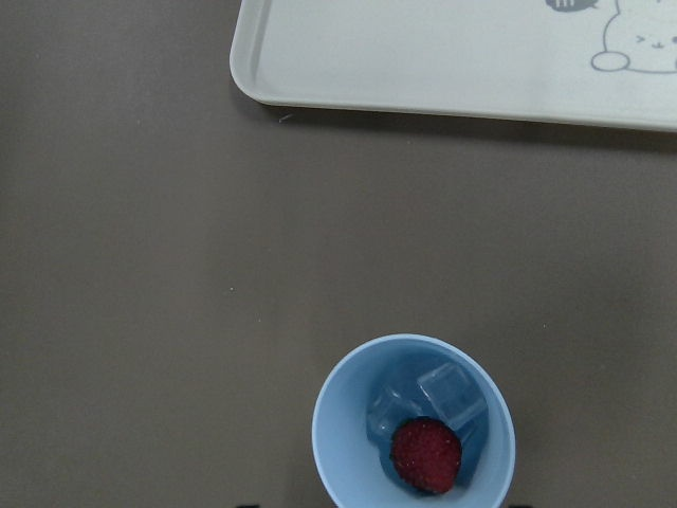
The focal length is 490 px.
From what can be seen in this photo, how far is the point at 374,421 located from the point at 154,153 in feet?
0.758

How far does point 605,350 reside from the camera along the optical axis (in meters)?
0.247

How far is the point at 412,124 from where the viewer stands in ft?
0.963

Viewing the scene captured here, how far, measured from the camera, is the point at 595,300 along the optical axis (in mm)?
252

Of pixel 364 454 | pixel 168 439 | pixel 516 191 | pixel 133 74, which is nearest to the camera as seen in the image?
pixel 364 454

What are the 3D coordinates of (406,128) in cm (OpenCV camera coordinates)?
(4.0, -7.4, 29.4)

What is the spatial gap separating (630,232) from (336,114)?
0.179m

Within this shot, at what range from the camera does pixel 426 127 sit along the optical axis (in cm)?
29.1

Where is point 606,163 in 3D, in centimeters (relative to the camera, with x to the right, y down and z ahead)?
(14.3, -4.8, 26.1)

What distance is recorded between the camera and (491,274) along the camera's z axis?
10.51 inches

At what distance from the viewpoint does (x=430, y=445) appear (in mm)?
221

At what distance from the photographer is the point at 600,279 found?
0.829 ft

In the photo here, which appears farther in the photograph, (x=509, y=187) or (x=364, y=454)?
(x=509, y=187)

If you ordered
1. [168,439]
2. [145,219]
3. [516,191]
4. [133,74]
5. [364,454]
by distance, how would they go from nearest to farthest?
[364,454] → [516,191] → [168,439] → [145,219] → [133,74]

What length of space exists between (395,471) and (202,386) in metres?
0.132

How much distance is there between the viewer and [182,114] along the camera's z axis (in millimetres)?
337

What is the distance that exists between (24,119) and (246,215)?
0.685ft

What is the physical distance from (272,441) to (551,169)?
22.0 centimetres

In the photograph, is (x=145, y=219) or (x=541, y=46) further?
(x=145, y=219)

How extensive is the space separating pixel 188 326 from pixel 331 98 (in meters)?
0.169

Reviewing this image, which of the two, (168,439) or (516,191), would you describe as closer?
(516,191)

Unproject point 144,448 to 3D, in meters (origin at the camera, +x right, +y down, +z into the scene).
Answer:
(-0.121, 0.121, 0.303)

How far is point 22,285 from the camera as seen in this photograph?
34.9cm
